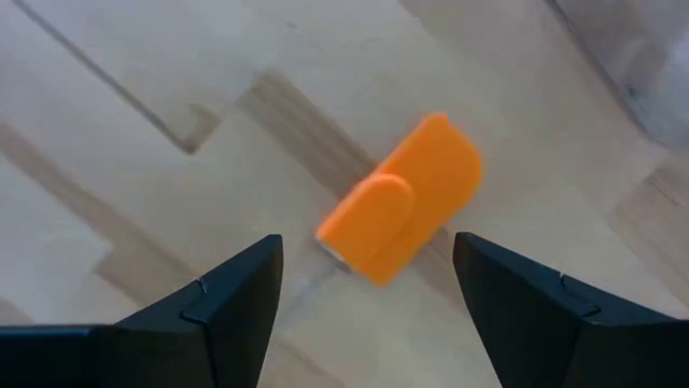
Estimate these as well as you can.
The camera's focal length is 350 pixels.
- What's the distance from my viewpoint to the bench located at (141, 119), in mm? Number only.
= 122
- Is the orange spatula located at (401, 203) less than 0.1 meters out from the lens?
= No.
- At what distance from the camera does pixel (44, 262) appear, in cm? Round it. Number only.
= 13
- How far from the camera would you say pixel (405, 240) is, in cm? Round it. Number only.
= 13
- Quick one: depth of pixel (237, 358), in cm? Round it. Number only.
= 7
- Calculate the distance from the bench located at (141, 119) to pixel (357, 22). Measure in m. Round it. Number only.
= 0.08
